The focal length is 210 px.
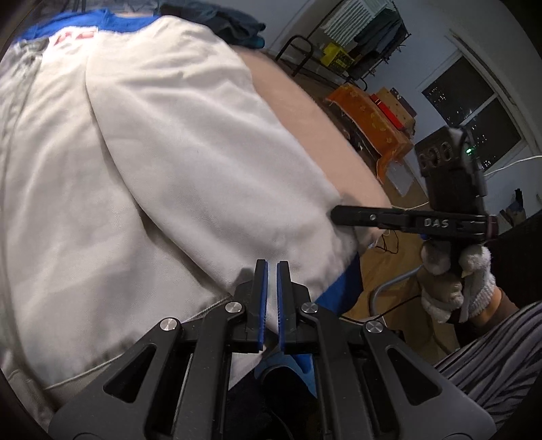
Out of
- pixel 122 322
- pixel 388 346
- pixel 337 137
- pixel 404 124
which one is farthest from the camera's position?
pixel 404 124

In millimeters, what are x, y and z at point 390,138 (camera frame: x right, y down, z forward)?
(950, -601, 1394)

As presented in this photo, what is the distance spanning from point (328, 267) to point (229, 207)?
0.101m

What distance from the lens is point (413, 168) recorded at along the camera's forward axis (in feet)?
8.447

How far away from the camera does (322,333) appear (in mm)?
66

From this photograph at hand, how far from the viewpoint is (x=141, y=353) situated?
0.172ft

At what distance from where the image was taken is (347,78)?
2183 mm

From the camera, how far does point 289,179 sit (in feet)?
0.639

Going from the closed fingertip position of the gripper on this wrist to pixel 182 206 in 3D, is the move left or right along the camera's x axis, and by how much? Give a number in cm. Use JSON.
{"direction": "left", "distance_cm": 6.3}

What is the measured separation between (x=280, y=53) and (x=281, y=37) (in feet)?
0.826

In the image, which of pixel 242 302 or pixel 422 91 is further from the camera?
pixel 422 91

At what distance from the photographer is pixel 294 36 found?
149.4cm

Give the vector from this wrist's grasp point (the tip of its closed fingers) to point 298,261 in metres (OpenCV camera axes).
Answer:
(0.023, 0.003, 0.035)

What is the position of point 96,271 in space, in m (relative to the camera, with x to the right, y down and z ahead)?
(-0.103, 0.033, 0.086)

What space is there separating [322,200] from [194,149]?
0.423ft

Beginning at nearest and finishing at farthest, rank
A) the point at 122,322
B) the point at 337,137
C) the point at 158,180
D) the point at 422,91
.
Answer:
the point at 122,322
the point at 158,180
the point at 337,137
the point at 422,91

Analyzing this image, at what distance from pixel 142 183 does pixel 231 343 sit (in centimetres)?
12.5

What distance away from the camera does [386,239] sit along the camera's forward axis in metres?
1.143

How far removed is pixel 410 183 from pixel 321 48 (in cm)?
195.8

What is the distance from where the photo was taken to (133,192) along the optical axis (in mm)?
129

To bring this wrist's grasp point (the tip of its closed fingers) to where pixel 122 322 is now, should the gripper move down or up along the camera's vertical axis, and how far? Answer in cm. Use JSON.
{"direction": "down", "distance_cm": 2.9}

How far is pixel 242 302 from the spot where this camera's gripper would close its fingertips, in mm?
45

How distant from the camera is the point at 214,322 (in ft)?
0.236

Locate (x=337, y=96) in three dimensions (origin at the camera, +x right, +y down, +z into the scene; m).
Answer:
(0.580, -1.034, 1.555)

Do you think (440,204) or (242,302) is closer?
(242,302)

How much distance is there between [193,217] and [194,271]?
39 millimetres

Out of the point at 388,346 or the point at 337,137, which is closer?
the point at 388,346
